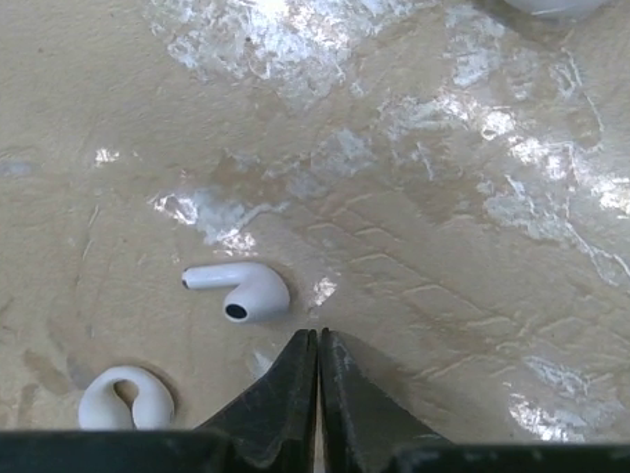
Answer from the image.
Tell me the distance from the camera to the point at (340,320).
150 mm
How far is the point at (612,7) from where the picture was taken?
130 mm
quick q: the point at (127,152) under 100 mm from the cam? Return a boolean.
false
Estimate the distance from the camera to the point at (386,387).
149 mm
How far does the point at (423,365) lie from the point of view of this shot?
146 mm
Let me know the depth of the point at (285,83).
147 mm
